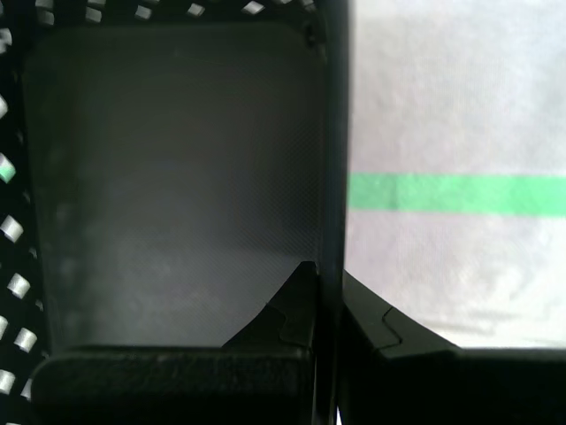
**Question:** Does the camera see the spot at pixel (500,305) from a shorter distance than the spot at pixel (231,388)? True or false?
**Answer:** false

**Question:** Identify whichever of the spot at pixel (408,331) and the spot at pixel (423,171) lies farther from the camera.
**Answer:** The spot at pixel (423,171) lies farther out.

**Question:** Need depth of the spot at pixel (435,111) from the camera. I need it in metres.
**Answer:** About 0.174 metres.

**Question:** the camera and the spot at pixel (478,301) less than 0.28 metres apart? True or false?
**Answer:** true

